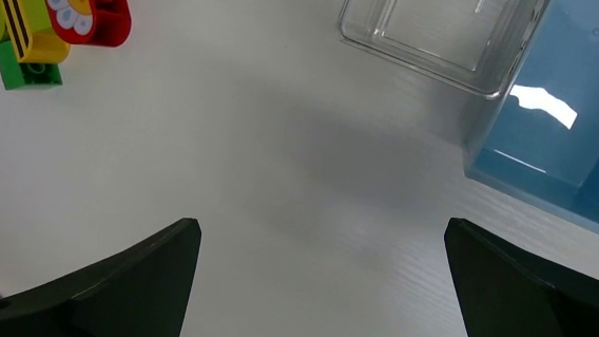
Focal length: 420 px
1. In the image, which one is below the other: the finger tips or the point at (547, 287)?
the point at (547, 287)
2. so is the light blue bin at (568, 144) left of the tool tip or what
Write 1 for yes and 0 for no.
0
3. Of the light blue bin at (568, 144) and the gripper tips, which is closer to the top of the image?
the light blue bin at (568, 144)
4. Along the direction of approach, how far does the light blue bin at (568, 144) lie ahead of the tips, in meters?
0.078 m
